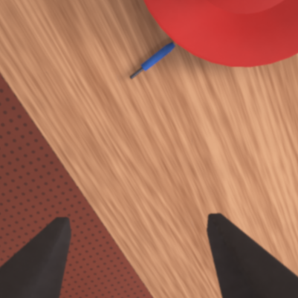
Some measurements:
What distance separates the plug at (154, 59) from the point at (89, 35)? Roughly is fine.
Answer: Approximately 7 cm
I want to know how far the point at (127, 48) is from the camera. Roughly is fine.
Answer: Approximately 32 cm
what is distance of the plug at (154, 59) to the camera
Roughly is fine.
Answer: Approximately 32 cm
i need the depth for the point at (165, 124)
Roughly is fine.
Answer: Approximately 36 cm
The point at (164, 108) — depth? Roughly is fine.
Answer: Approximately 35 cm
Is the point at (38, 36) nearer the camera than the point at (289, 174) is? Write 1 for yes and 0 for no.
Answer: 1
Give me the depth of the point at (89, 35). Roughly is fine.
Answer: Approximately 31 cm
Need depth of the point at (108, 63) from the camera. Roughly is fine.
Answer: Approximately 33 cm
